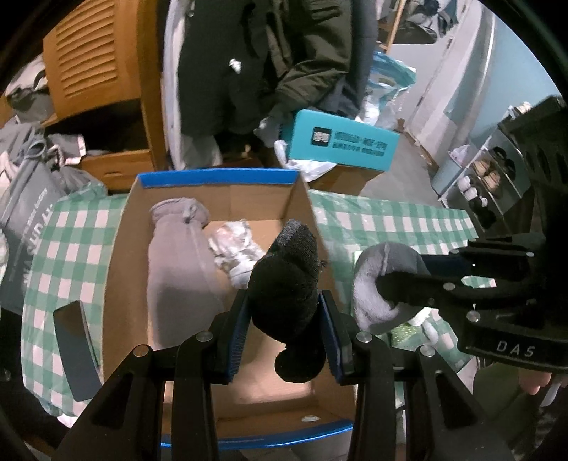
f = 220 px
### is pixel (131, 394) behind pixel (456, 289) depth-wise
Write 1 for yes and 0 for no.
0

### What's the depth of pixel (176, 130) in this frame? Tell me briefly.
It's roughly 20.8 inches from the lens.

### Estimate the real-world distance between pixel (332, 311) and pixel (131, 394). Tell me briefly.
It comes to 3.6 inches.

